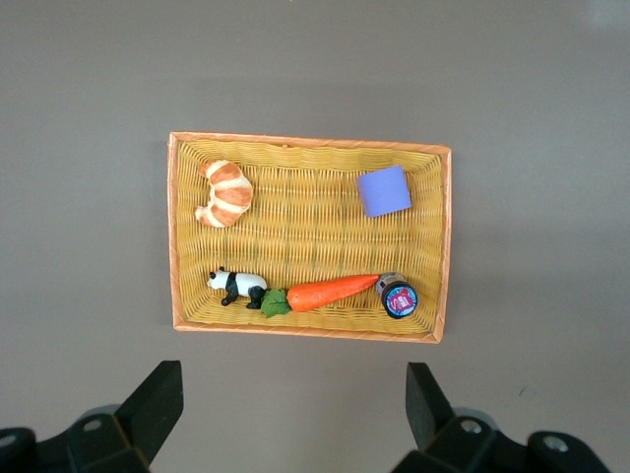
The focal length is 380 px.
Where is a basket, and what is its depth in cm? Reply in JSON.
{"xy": [305, 231], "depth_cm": 59.8}
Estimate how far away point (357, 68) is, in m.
0.577
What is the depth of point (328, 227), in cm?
59.8
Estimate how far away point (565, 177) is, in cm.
59.5
